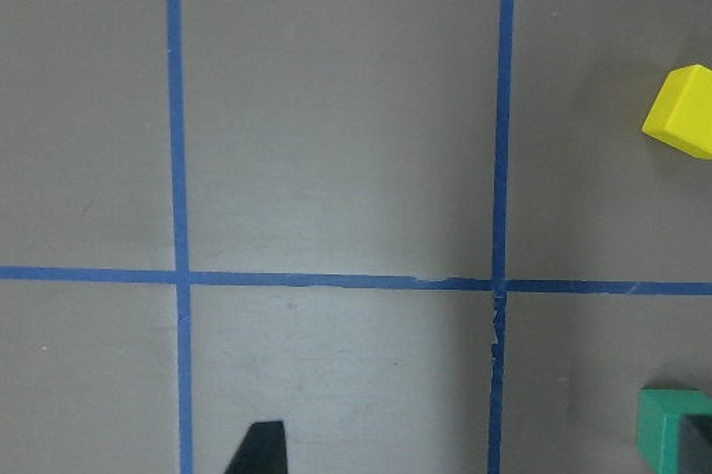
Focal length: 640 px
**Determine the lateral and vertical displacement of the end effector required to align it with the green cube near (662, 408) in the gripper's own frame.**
Go 15.6 centimeters right and 12.7 centimeters down.

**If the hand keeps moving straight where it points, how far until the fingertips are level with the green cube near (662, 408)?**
The green cube near (662, 408) is 29.6 centimeters ahead.

